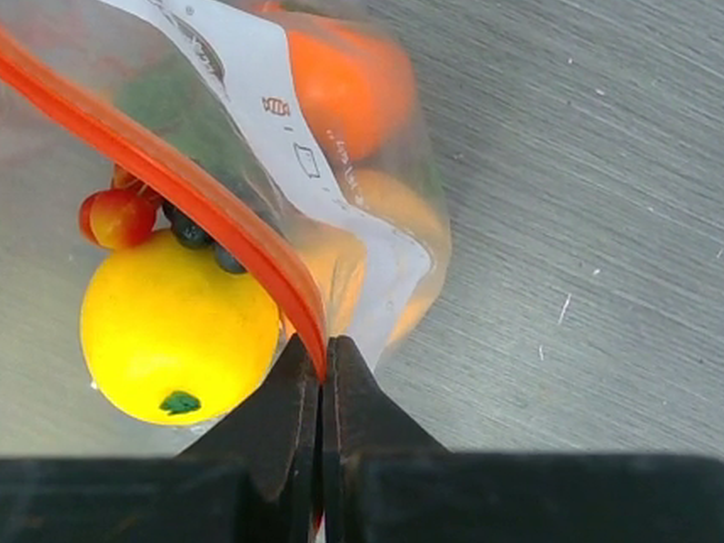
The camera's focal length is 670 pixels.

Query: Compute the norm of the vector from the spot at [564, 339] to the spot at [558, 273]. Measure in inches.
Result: 1.4 in
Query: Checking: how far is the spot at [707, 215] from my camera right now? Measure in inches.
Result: 13.6 in
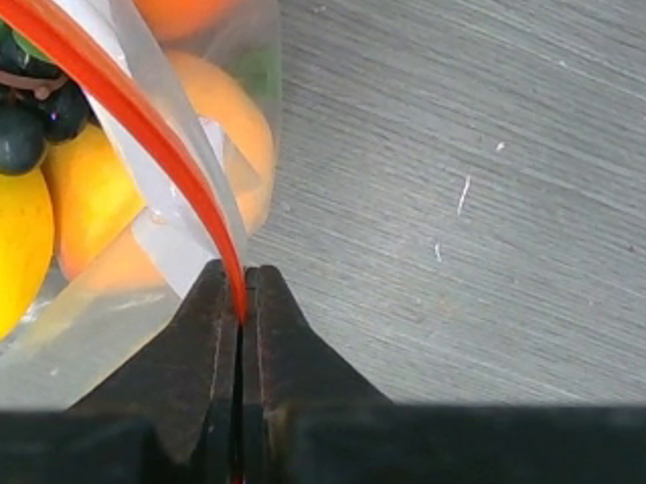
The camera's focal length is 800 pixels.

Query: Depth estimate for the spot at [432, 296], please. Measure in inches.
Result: 13.7 in
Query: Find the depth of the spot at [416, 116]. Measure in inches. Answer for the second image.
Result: 12.9 in
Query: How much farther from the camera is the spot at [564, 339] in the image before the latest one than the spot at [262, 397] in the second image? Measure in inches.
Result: 10.7 in
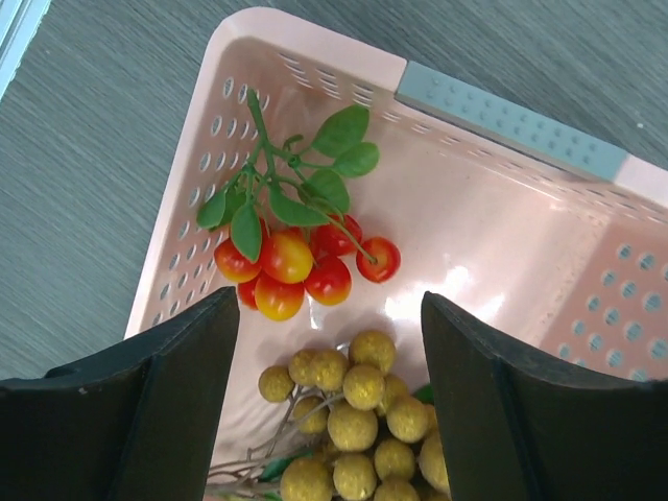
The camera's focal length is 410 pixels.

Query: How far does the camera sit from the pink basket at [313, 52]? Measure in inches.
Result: 5.3 in
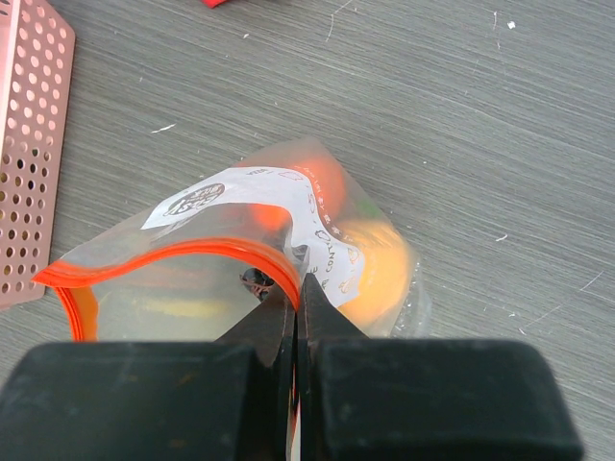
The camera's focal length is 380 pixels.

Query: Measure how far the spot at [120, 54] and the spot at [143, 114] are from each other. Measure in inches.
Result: 2.7 in
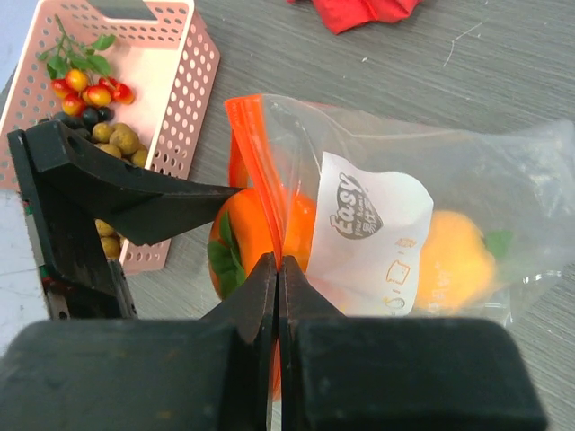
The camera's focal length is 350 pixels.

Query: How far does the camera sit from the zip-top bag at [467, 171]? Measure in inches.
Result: 12.9 in
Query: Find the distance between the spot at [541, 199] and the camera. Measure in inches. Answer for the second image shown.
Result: 13.5 in
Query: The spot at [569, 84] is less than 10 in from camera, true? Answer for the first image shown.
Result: no
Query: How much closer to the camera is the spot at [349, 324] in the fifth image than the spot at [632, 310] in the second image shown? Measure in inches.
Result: 12.9 in
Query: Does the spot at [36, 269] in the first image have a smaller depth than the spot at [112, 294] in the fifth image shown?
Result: no
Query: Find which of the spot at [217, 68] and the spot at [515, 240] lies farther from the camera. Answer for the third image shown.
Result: the spot at [515, 240]
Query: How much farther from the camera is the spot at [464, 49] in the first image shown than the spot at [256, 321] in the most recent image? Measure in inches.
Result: 10.0 in
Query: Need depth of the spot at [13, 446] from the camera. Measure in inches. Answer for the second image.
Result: 1.3 in
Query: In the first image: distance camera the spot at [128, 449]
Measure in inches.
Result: 14.6 in
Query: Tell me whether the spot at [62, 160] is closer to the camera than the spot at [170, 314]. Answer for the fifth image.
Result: yes
